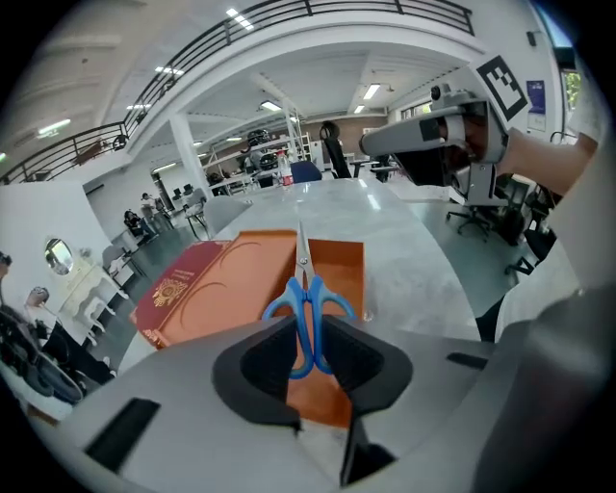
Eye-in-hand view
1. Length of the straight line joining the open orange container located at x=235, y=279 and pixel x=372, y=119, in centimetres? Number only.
643
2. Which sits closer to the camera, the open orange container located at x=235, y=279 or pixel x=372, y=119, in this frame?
open orange container located at x=235, y=279
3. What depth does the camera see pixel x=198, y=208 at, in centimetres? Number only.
216
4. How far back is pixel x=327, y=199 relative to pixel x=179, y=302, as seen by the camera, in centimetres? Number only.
40
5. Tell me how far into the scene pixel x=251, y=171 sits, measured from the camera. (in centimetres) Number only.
247
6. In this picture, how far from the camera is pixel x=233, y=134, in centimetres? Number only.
221
